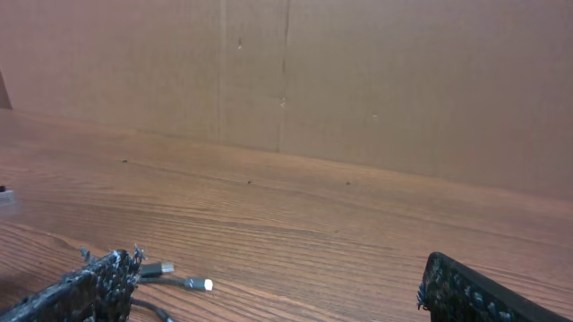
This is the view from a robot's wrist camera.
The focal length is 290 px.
- measured depth of the spot at column 474, row 283 (cm): 7.3
- true distance the spot at column 551, row 48 to the spot at column 308, row 178 (cm): 45.5
- the spot at column 308, row 178 depth from viewpoint (cm): 55.8
- the spot at column 167, row 139 distance from lens (cm): 70.1
- the spot at column 216, row 147 z distance from camera (cm): 67.5
- camera depth of the spot at column 467, row 126 (cm): 54.6
- camera-to-spot at column 495, row 43 distance (cm): 48.9
- the spot at column 551, row 48 depth (cm): 47.1
